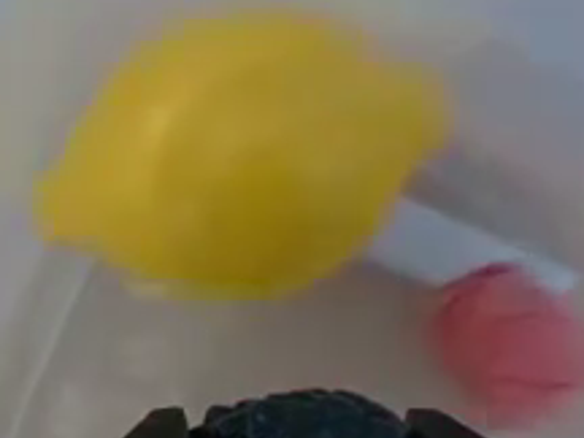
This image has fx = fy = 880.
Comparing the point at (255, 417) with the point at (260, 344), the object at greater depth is the point at (260, 344).
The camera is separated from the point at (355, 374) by 6 inches.
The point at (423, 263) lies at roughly 6 inches from the camera.
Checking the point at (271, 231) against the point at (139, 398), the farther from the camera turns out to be the point at (139, 398).
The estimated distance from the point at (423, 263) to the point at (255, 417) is 3 inches.
